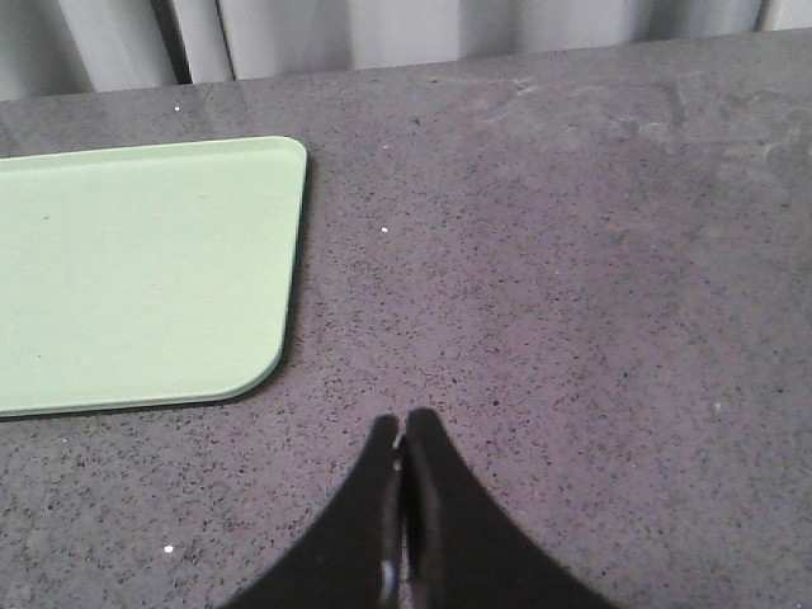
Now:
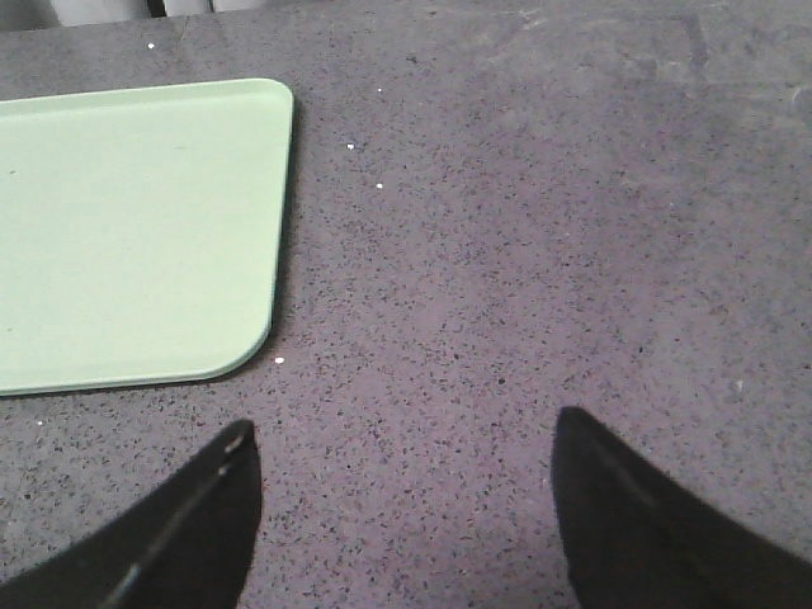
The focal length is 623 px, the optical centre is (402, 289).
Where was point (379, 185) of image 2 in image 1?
[384, 229]
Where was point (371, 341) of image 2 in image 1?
[374, 367]
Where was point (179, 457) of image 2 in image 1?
[194, 471]
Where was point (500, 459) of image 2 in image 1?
[494, 474]
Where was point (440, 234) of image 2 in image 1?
[440, 272]
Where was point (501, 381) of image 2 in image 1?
[496, 403]
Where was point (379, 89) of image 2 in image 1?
[385, 146]
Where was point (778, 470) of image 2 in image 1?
[754, 483]
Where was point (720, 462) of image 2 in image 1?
[699, 476]
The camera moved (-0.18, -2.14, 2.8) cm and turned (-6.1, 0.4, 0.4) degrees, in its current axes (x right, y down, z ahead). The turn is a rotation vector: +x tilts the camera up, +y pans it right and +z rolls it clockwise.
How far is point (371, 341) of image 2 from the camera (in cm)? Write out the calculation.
In image 1: (374, 367)
Lens distortion: small
Without the rotation = (374, 367) rotated by (6.1, -0.4, -0.4) degrees = (370, 300)
Disparity in y = 300 - 341 = -41 px
Pixels from centre = 300 - 289 = 11 px
Depth = (focal length * move down - pixels from centre * move ahead) / disparity = (623 * (-2.14) - 11 * 2.8) / (-41) = (-1333.22 - 30.8) / (-41) = -1364.02 / (-41) = 33.3 cm
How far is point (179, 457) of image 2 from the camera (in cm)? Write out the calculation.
In image 1: (194, 471)
Lens distortion: small
Without the rotation = (194, 471) rotated by (6.1, -0.4, -0.4) degrees = (195, 403)
Disparity in y = 403 - 457 = -54 px
Pixels from centre = 403 - 289 = 114 px
Depth = (focal length * move down - pixels from centre * move ahead) / disparity = (623 * (-2.14) - 114 * 2.8) / (-54) = (-1333.22 - 319.2) / (-54) = -1652.42 / (-54) = 30.6 cm
